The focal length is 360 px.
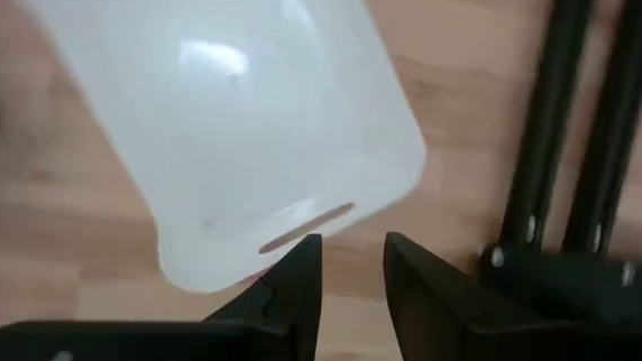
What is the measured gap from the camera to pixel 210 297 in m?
0.26

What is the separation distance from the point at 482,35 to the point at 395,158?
112 mm

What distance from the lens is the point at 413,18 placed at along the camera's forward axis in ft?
0.86

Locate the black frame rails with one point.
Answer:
(614, 129)

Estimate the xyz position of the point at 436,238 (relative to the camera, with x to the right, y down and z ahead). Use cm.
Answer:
(8.9, 4.5, 28.1)

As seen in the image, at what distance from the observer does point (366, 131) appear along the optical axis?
0.26 meters

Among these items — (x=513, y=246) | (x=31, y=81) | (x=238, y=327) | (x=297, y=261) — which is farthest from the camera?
(x=513, y=246)

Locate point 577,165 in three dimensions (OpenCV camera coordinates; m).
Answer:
(0.206, -0.012, 0.294)

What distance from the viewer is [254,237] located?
0.26 meters

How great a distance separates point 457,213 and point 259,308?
0.25 meters

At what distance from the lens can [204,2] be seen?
9.23 inches

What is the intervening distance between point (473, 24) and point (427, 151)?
9.9 centimetres

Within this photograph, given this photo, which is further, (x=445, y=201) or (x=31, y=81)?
(x=445, y=201)

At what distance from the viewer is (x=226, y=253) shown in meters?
0.26

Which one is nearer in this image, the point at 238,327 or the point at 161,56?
the point at 238,327

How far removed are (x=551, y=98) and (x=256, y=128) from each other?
218mm

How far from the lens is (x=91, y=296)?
0.797 feet

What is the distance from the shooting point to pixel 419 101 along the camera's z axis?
0.27 m
